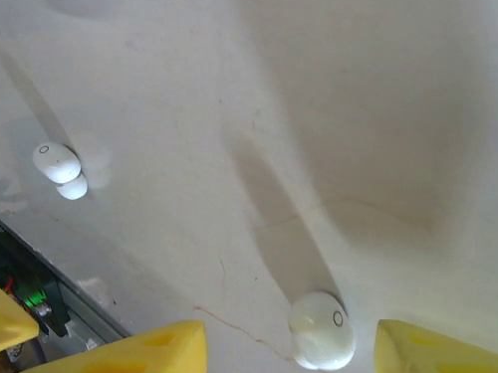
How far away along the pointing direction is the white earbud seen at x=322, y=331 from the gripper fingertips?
I'd say 9mm.
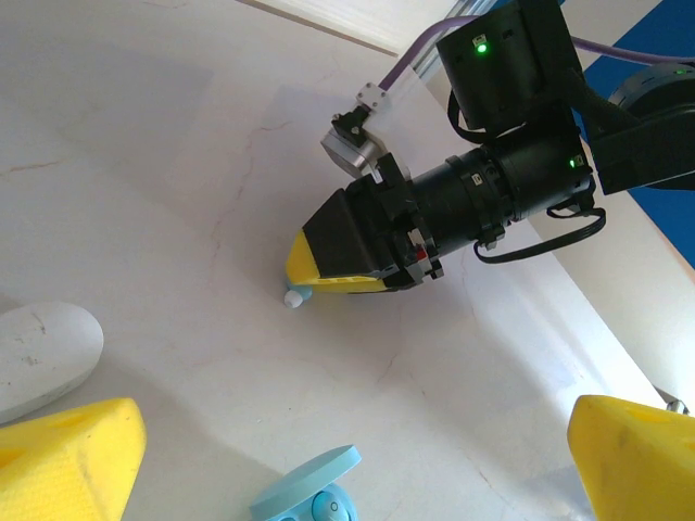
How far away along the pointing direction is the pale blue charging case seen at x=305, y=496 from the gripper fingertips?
I'd say 50mm.
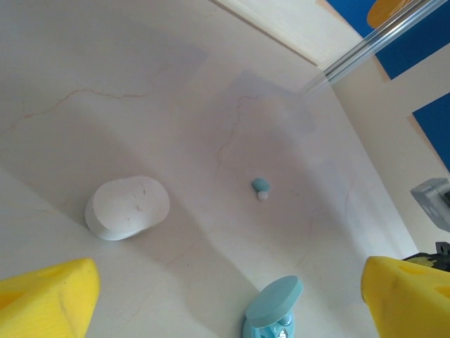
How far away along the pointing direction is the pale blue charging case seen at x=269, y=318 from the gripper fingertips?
I'd say 63mm.
